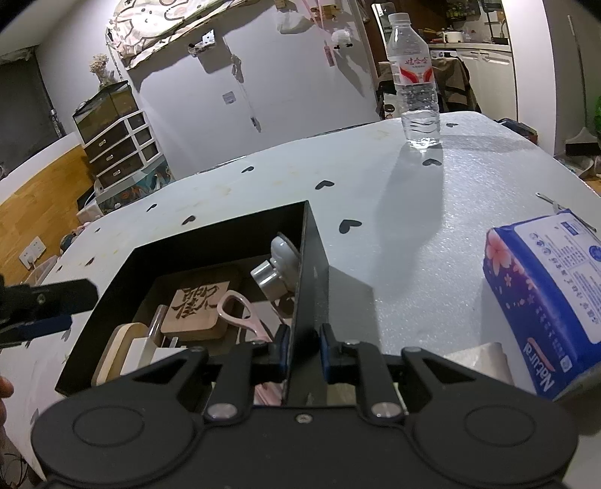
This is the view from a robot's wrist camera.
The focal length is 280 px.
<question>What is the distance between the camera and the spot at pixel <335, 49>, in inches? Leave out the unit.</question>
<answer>36.5</answer>
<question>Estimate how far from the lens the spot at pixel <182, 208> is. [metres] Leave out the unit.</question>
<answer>0.483</answer>
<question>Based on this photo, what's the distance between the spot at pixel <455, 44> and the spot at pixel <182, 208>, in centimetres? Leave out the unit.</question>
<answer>259.8</answer>
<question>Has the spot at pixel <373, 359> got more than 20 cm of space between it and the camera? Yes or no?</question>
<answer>No.</answer>
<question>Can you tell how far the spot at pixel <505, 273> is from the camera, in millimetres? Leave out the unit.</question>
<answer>143</answer>
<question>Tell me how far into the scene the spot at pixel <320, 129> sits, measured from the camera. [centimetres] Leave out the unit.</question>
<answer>118.3</answer>
